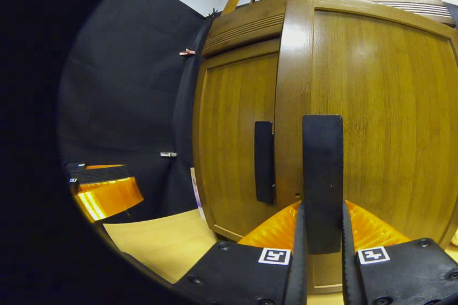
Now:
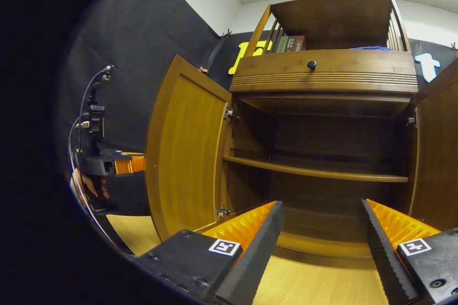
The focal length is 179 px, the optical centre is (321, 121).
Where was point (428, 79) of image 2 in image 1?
hidden
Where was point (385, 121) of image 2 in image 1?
hidden
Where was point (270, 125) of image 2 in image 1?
hidden
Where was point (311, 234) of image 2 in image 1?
hidden
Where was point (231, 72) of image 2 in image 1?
hidden
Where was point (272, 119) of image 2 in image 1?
hidden
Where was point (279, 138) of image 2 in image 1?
hidden
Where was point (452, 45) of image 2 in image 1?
out of view
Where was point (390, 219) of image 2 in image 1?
on the gripper
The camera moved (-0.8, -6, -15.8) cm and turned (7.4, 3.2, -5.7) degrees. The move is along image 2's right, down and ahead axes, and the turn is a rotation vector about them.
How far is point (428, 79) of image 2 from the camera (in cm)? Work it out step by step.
Match in image 1: hidden, so can't triangulate
Depth by eye ≈ 96.4 cm
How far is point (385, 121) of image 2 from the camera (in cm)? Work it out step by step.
Match in image 1: hidden, so can't triangulate
Depth by eye ≈ 73.8 cm
